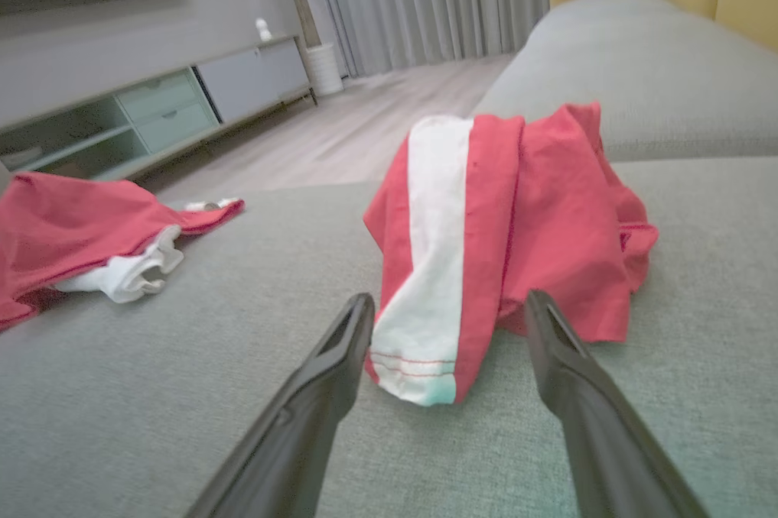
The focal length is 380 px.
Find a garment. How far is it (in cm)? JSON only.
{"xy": [506, 215], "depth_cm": 17.3}
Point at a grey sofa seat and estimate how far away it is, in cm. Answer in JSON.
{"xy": [703, 96], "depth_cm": 47.8}
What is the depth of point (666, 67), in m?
0.574
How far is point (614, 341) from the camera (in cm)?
17.0
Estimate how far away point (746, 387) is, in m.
0.142
